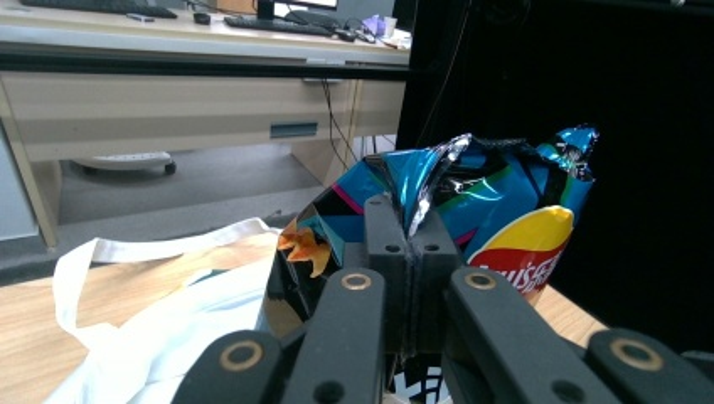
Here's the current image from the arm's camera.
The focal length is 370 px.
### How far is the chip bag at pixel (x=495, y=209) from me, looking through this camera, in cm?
11.9cm

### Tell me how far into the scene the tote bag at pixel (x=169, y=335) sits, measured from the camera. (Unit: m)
0.311m

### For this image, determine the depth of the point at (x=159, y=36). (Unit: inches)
43.2in

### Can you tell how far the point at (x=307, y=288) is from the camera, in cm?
14.9cm

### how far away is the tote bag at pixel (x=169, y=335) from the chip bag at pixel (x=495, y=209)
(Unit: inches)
11.9in

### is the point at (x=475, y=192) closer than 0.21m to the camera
Yes

